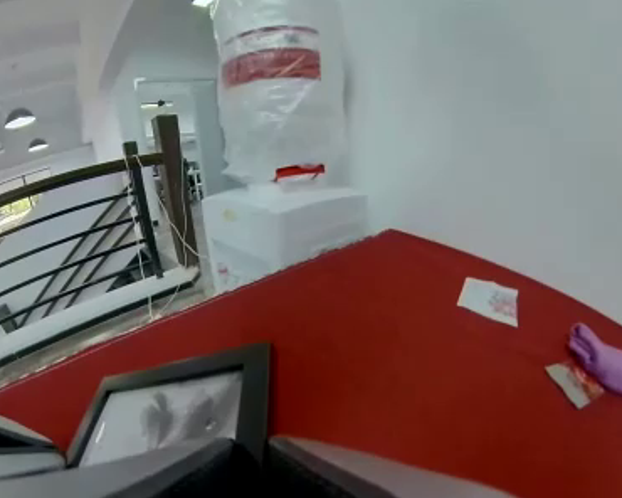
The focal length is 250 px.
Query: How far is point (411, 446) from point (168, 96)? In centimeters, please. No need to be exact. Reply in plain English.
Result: Straight-line distance, point (411, 446) to point (168, 96): 518 centimeters.
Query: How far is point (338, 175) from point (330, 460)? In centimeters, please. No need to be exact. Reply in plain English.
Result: Straight-line distance, point (338, 175) to point (330, 460): 61 centimeters.
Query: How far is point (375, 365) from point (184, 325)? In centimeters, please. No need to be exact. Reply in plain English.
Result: Straight-line distance, point (375, 365) to point (184, 325): 22 centimeters.
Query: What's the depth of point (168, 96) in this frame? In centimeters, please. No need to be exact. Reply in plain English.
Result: From the lens, point (168, 96) is about 379 centimeters away.
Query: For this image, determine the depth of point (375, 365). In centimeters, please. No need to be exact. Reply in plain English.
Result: Point (375, 365) appears at a camera distance of 23 centimeters.
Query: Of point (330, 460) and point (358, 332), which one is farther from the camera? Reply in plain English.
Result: As for point (358, 332) and point (330, 460), the farther away is point (358, 332).
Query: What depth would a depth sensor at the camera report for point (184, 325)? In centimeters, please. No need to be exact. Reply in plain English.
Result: The z-distance from the camera to point (184, 325) is 26 centimeters.
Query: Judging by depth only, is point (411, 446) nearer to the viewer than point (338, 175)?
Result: Yes
